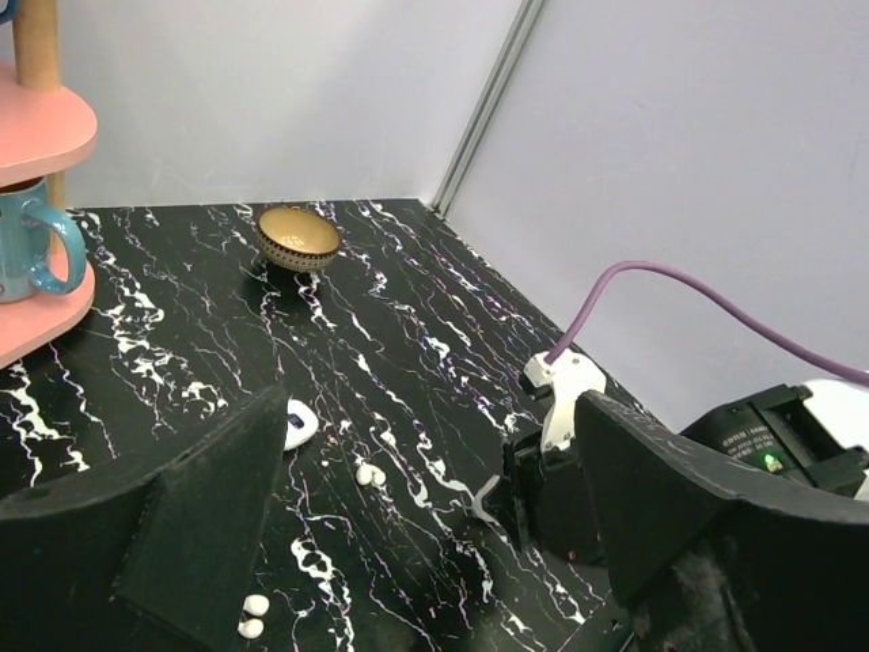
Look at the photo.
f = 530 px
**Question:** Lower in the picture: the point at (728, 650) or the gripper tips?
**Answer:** The point at (728, 650).

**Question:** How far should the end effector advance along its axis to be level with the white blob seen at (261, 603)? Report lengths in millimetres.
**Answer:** 15 millimeters.

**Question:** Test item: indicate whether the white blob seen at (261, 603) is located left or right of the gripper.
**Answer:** Left.

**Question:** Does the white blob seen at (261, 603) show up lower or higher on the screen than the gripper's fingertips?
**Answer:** Lower.

